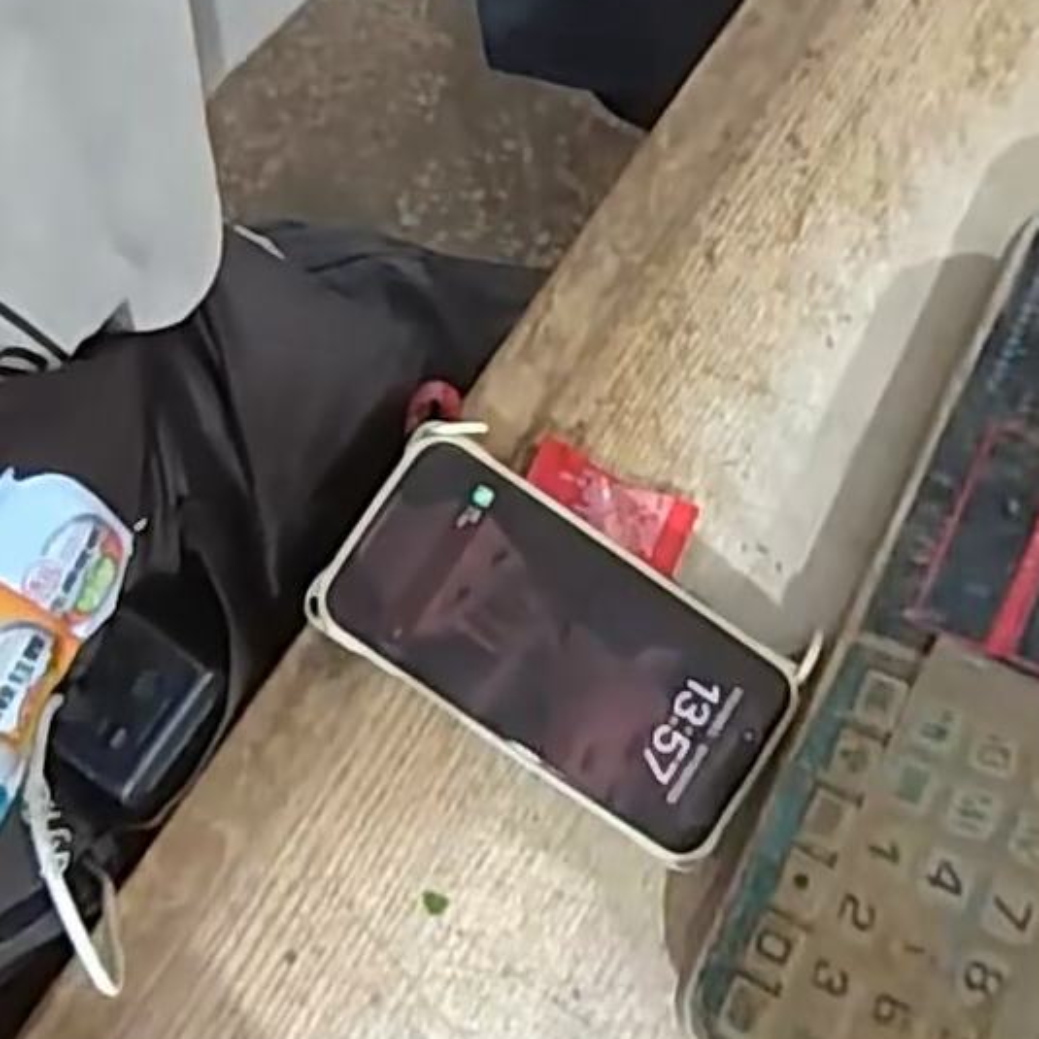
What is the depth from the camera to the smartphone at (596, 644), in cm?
45.9
